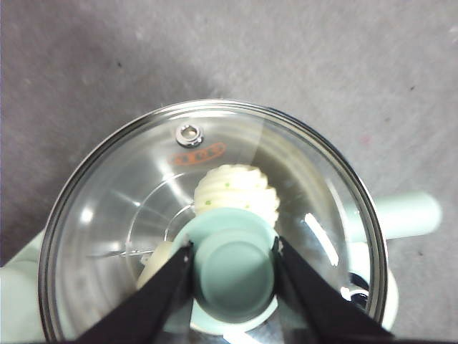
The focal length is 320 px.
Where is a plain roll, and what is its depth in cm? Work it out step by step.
Position in the image: (155, 261)
Opposite edges: (136, 285), (171, 242)
Size in pixels = √((171 − 136)² + (285 − 242)²) = 55 px
True size ≈ 3.2 cm
Depth = focal length × true size / size in pixels = 320 × 3.2 / 55 = 18.6 cm
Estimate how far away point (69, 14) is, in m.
0.33
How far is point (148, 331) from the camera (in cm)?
7.4
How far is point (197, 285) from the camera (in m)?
0.10
